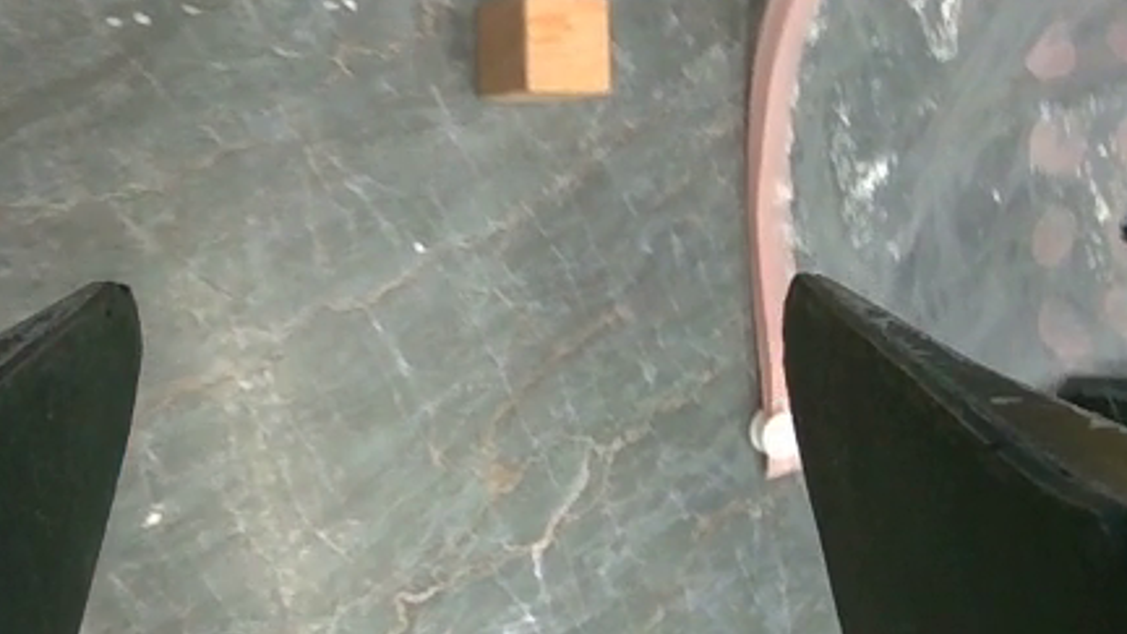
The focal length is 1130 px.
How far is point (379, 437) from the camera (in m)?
0.329
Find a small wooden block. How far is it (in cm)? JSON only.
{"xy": [538, 30], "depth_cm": 32.8}
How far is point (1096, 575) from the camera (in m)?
0.073
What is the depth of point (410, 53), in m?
0.340
